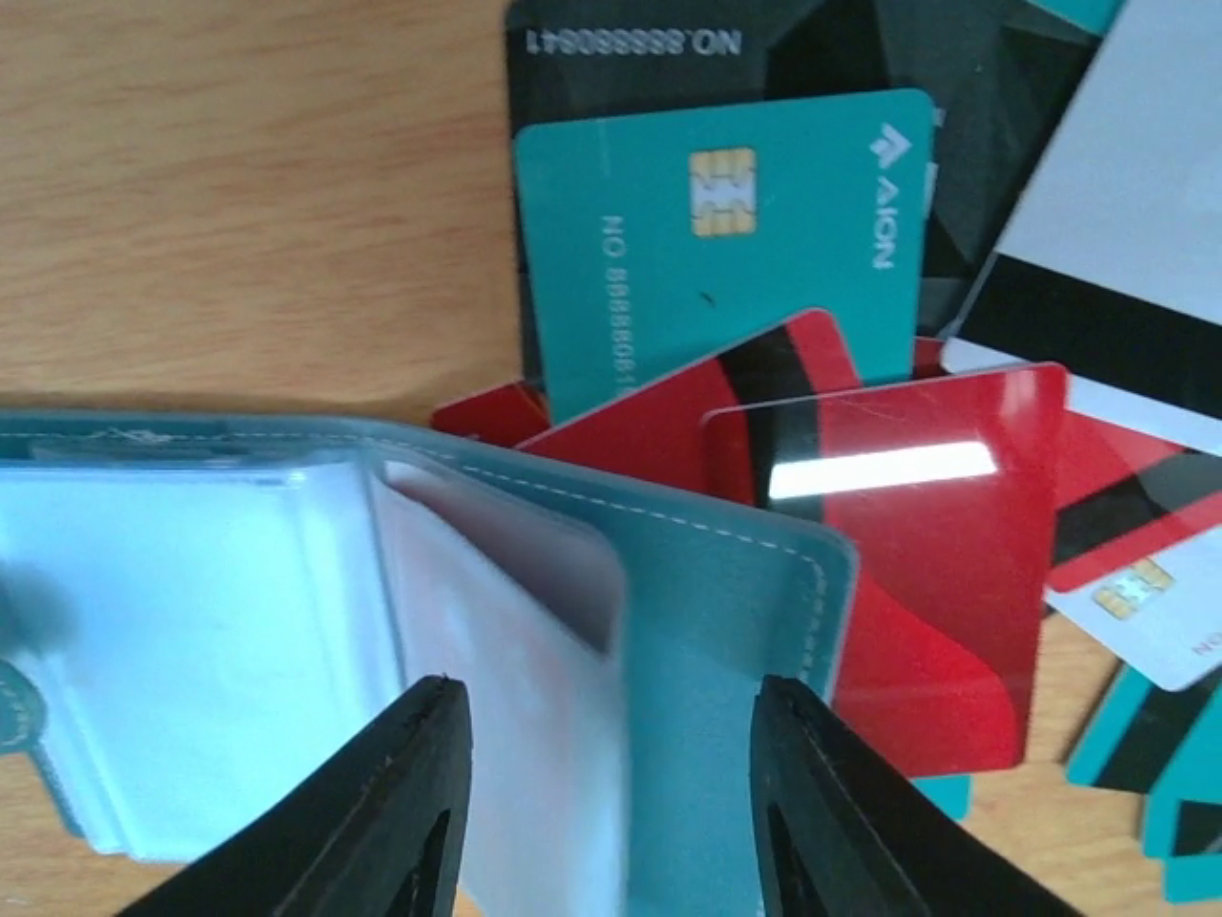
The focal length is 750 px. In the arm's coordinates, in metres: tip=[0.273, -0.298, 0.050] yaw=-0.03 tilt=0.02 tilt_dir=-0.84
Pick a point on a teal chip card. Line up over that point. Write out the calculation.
Teal chip card: at (680, 230)
Spot straight below the gripper: (609, 652)
Error right in the picture ≈ 0.009 m
Error up in the picture ≈ 0.054 m
Picture right, in the arm's axes = (cos(yaw), sin(yaw)) = (cos(-0.03), sin(-0.03)) = (1.000, -0.030)
Picture up, in the arm's axes = (-sin(yaw), cos(yaw)) = (0.030, 1.000)
Move = error right * picture right + error up * picture up = 0.009 * (1.000, -0.030) + 0.054 * (0.030, 1.000) = (0.011, 0.054) m
Goal = tip + move = (0.273, -0.298) + (0.011, 0.054) = (0.284, -0.244) m
Distance to move = sqrt(0.011^2 + 0.054^2) = 0.055 m
Lined up before the move (within 0.02 m)? 0.055 >= 0.02, so no
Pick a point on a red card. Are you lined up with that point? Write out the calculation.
Red card: at (936, 469)
Spot straight below the gripper: (609, 652)
Error right in the picture ≈ 0.050 m
Error up in the picture ≈ 0.019 m
Picture right, in the arm's axes = (cos(yaw), sin(yaw)) = (cos(-0.03), sin(-0.03)) = (1.000, -0.030)
Picture up, in the arm's axes = (-sin(yaw), cos(yaw)) = (0.030, 1.000)
Move = error right * picture right + error up * picture up = 0.050 * (1.000, -0.030) + 0.019 * (0.030, 1.000) = (0.051, 0.017) m
Goal = tip + move = (0.273, -0.298) + (0.051, 0.017) = (0.324, -0.281) m
Distance to move = sqrt(0.051^2 + 0.017^2) = 0.054 m
Lined up (within 0.02 m)? 0.054 >= 0.02, so no
